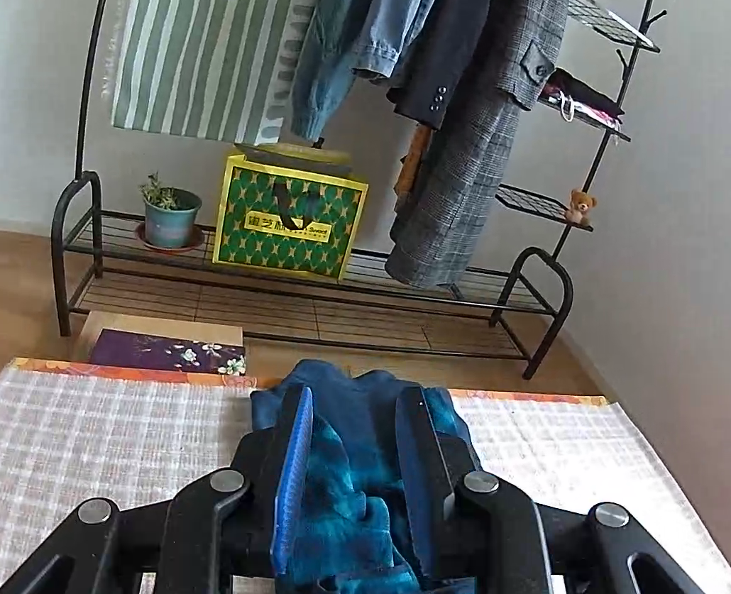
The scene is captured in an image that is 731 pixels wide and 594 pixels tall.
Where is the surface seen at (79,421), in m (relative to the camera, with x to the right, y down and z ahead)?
(-0.378, 0.169, 0.475)

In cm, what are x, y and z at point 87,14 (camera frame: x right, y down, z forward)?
(-85.1, -87.3, 93.7)

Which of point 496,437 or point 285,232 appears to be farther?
point 285,232

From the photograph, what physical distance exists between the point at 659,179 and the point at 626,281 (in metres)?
0.404

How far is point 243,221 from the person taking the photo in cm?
97.6

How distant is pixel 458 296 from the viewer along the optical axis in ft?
4.186

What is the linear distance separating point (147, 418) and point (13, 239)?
1277 mm

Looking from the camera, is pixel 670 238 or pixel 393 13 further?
pixel 670 238

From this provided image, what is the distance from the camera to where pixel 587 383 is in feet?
4.987

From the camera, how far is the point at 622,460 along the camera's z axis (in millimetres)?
696

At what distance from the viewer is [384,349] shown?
1.298 metres

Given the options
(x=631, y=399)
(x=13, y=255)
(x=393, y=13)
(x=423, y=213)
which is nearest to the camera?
(x=393, y=13)

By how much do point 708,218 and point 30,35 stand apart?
2.283m

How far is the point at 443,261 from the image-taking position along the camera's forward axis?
1.040 m

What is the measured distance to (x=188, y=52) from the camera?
2.600ft

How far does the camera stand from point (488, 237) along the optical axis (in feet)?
5.389

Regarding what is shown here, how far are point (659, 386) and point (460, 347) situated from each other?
731 mm

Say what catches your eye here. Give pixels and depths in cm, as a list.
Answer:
- yellow-green bag (289, 223): 99.4 cm
- checked pink-and-white cloth-covered table (80, 464): 42.3 cm
- potted plant (169, 212): 95.6 cm
